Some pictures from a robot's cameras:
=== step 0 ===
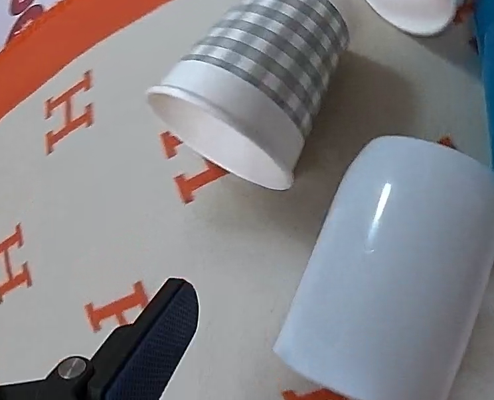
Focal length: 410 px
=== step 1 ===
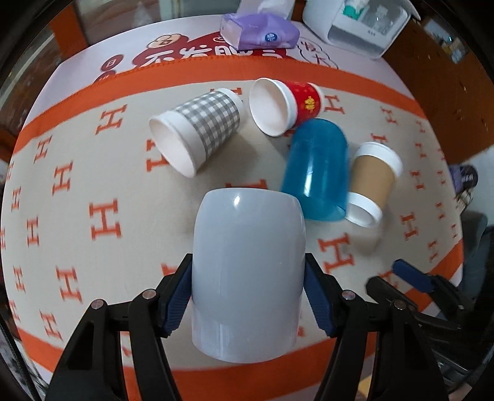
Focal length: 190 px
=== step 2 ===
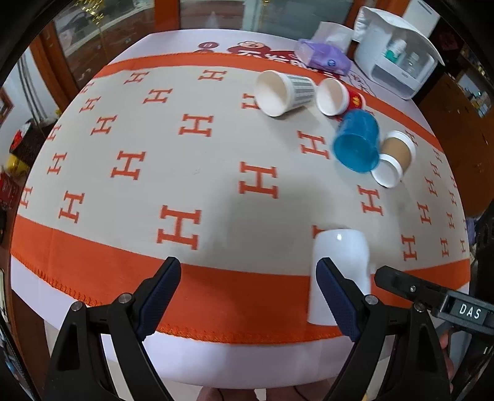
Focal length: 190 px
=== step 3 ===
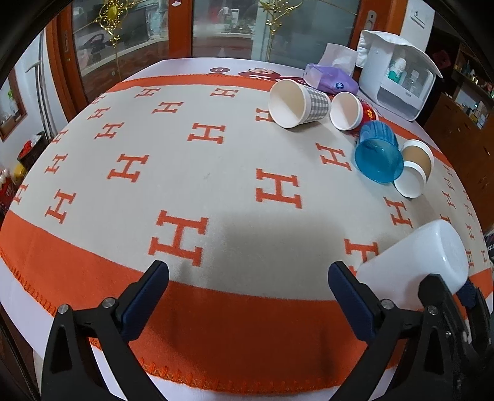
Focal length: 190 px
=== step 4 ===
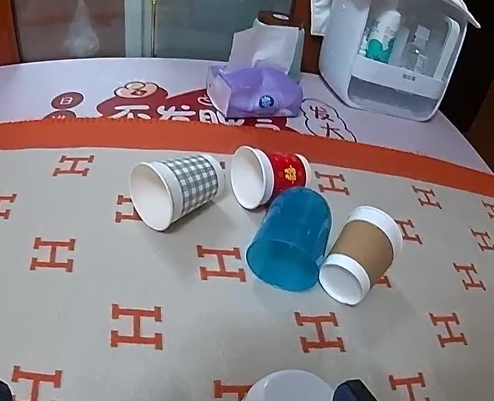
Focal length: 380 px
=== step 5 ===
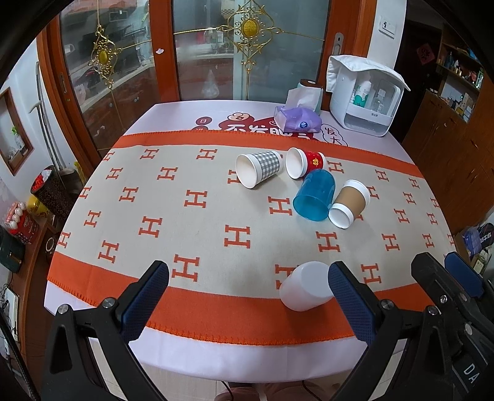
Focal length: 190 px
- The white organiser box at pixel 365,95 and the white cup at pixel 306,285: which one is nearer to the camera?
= white cup
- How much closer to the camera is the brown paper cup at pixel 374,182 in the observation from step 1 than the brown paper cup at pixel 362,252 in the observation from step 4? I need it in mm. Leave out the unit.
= 187
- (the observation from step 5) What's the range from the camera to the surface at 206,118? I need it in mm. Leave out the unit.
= 592
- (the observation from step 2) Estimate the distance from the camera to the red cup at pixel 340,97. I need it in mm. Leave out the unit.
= 247
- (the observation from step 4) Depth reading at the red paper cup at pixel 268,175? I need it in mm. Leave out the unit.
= 411
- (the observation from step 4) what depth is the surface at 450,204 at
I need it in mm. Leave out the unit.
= 566
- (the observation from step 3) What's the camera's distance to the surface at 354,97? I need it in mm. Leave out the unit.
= 229
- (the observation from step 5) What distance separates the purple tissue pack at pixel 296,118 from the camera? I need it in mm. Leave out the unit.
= 522
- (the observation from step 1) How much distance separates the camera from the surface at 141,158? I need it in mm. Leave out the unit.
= 196
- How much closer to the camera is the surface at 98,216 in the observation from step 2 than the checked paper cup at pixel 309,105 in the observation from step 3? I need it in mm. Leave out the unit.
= 32
